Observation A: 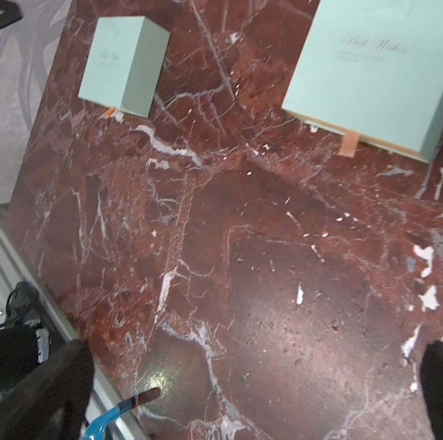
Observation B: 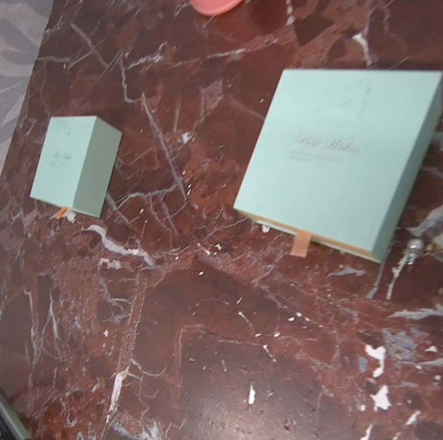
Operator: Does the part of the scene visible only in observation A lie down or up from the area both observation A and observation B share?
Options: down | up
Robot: down
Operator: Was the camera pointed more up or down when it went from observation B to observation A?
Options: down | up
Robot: down
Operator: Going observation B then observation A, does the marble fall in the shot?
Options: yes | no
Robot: no
